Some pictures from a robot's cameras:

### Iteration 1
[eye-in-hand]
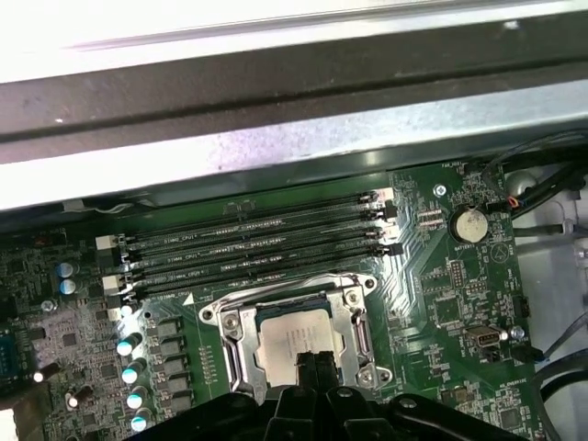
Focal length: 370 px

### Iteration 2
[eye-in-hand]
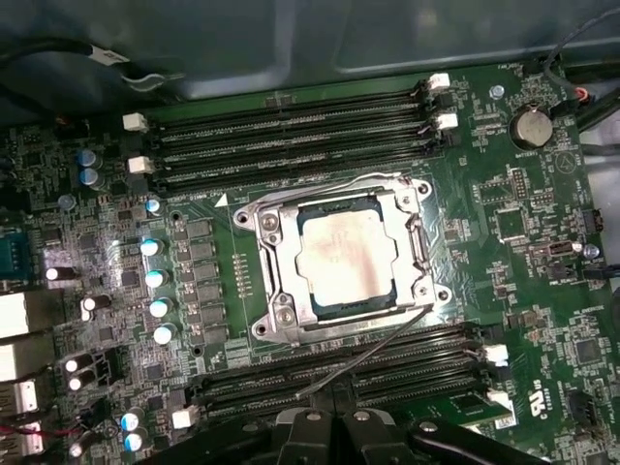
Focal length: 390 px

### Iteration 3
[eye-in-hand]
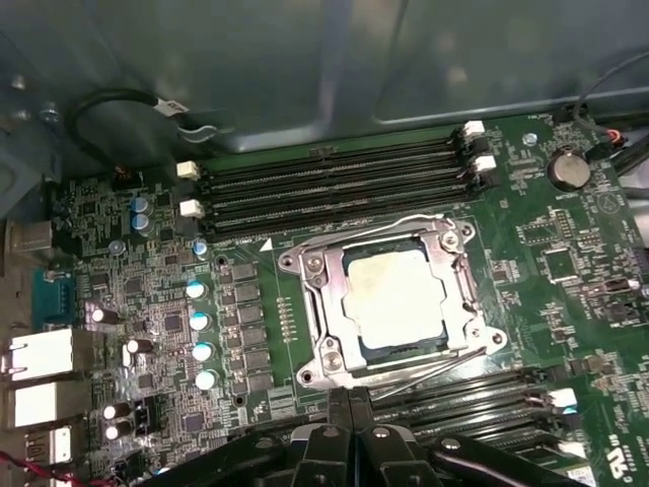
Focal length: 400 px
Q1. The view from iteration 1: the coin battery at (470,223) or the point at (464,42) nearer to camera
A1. point at (464,42)

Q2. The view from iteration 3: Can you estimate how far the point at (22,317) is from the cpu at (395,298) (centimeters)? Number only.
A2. 16.3

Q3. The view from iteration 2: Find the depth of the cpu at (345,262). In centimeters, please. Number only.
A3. 18.7

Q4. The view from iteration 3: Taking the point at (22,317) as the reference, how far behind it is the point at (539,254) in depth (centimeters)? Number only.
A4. 4.1

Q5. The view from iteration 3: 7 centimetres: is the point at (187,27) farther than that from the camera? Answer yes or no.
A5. Yes

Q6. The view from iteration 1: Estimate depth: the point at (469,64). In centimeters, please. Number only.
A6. 6.1

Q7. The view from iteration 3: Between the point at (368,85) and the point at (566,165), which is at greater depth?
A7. point at (566,165)

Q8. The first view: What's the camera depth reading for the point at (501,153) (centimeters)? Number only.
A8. 21.7

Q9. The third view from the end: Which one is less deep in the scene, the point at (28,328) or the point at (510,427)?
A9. point at (28,328)

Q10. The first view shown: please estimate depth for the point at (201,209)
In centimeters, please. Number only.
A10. 20.3

